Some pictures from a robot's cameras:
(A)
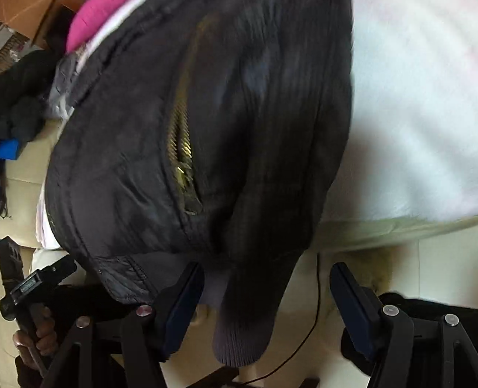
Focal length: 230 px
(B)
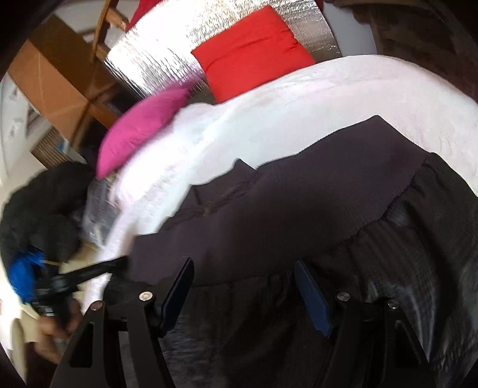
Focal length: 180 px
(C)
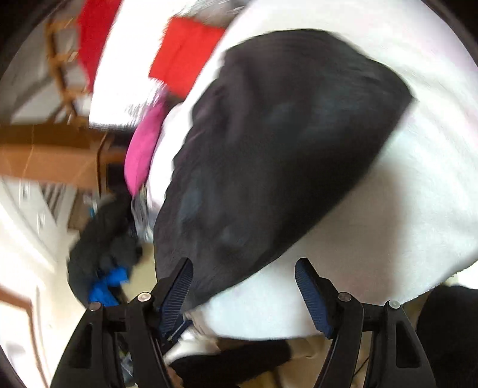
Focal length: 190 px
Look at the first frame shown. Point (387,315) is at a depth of 0.057 m.
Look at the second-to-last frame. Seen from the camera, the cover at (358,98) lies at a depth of 0.210 m.
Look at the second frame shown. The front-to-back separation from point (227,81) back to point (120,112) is 0.164 m.
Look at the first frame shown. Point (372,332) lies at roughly 0.056 m from the camera.
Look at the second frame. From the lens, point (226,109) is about 0.463 m away.
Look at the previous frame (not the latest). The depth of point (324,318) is 0.062 m.
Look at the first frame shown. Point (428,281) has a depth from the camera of 0.282 m.
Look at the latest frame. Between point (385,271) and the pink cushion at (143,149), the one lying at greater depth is the pink cushion at (143,149).
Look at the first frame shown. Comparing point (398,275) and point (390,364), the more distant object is point (398,275).
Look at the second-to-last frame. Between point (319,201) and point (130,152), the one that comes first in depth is point (319,201).
